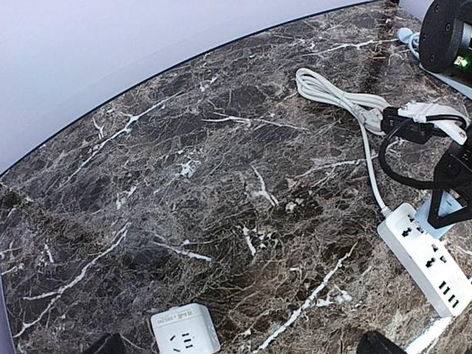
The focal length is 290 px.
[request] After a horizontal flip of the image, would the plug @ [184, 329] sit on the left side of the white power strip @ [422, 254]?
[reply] no
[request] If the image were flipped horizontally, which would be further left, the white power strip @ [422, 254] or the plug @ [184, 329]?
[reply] the white power strip
